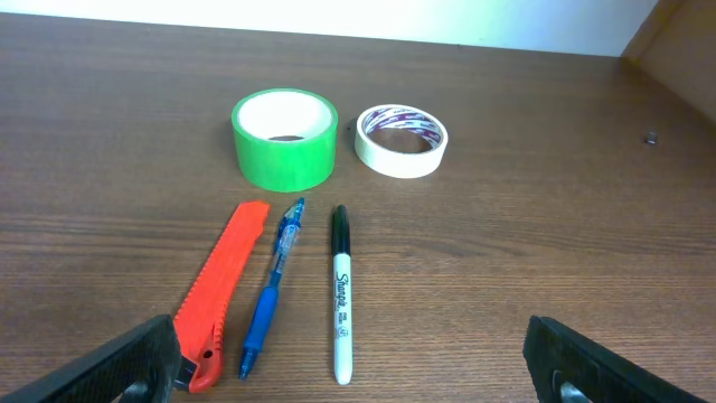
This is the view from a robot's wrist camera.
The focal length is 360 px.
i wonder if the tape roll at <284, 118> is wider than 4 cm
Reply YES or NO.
YES

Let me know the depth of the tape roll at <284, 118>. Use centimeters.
Approximately 35.8 cm

